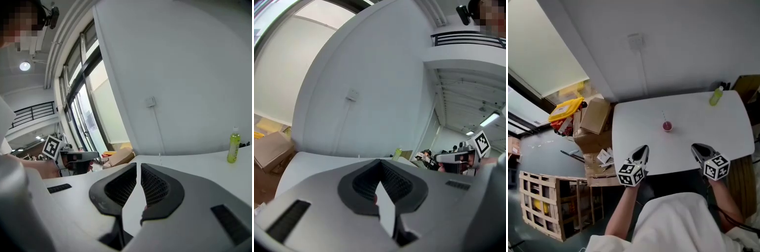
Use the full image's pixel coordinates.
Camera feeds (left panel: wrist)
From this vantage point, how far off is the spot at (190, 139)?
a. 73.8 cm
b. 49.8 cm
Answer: b
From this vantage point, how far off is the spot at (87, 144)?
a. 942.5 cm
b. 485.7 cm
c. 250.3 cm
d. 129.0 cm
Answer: c
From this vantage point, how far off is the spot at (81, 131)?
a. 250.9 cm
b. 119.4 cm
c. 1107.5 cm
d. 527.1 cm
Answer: a
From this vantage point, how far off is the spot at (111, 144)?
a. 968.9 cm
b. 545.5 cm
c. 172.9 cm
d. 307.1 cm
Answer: c
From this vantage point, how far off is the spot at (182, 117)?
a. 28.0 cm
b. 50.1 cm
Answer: b
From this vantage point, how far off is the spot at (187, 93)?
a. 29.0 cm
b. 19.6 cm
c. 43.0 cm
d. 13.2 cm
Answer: c
